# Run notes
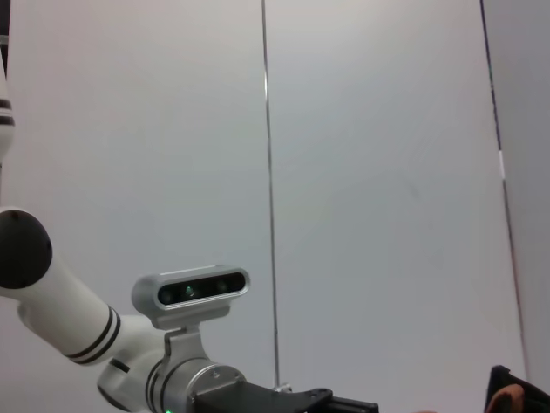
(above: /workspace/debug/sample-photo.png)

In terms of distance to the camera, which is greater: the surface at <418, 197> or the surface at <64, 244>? surface at <418, 197>
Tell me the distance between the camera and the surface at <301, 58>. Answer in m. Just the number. 0.815
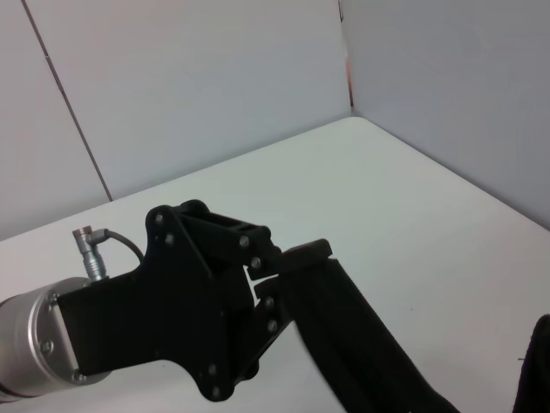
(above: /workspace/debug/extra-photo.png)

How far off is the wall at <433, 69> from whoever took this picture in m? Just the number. 0.622
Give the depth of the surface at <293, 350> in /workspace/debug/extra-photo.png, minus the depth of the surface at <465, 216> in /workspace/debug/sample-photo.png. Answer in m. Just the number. -0.374
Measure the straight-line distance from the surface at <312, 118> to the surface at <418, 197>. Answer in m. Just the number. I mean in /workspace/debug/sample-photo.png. 0.209
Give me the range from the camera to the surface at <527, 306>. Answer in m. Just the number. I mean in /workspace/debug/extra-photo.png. 0.464
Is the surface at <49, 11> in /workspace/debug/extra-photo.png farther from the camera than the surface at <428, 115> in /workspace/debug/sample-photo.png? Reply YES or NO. NO
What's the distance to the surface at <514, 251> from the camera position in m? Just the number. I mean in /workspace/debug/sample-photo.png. 0.853
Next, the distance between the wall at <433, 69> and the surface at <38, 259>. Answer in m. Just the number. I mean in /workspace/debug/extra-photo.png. 0.535
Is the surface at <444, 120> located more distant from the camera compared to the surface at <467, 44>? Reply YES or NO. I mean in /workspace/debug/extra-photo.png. YES
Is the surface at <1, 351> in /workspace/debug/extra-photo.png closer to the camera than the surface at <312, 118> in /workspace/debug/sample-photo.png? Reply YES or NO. YES
